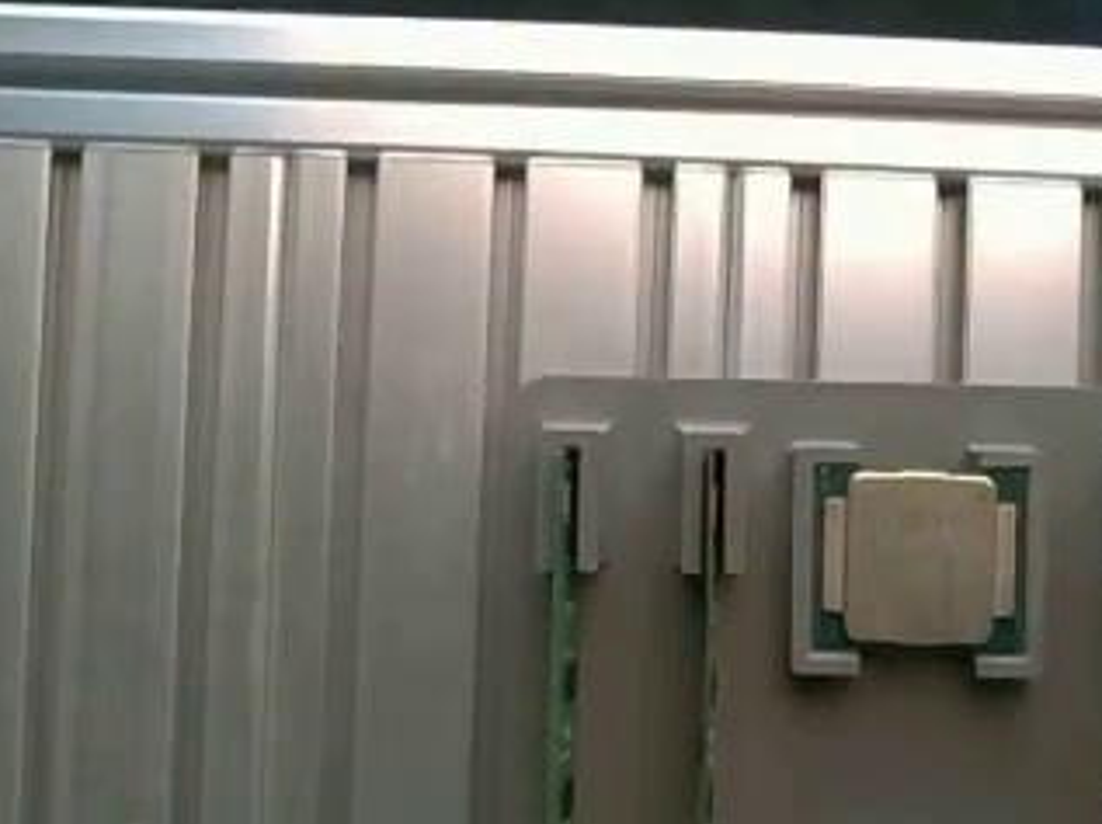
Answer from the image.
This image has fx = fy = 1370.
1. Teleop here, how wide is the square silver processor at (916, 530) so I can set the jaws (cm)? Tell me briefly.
The width across the square silver processor at (916, 530) works out to 4.0 cm.
